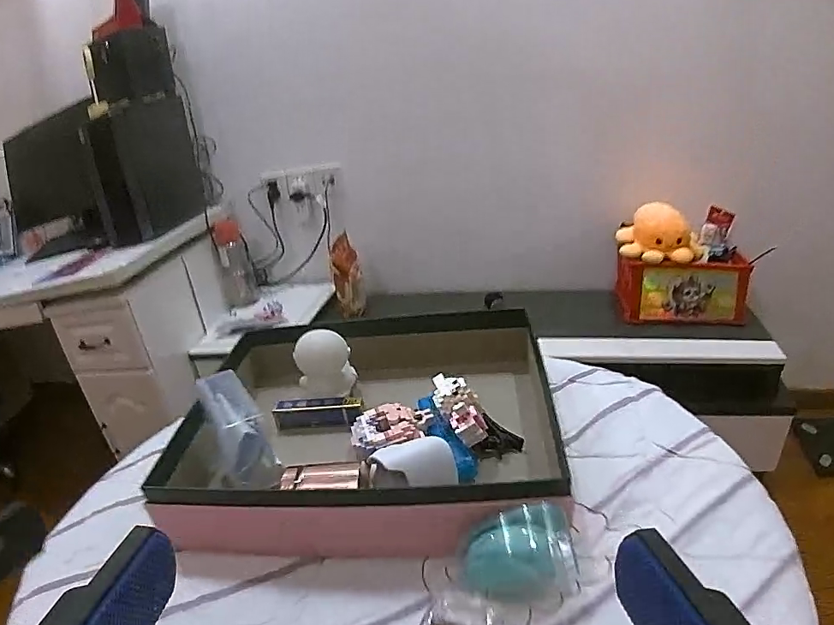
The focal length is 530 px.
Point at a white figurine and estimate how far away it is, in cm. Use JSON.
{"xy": [323, 355], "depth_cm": 44.4}
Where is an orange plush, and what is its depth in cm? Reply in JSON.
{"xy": [660, 235], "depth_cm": 105.6}
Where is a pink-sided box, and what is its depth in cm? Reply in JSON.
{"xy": [489, 348], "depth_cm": 48.5}
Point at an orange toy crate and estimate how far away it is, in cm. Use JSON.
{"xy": [712, 289], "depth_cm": 107.4}
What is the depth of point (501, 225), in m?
1.341
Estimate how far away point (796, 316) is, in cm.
123.1
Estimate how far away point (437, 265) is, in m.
1.439
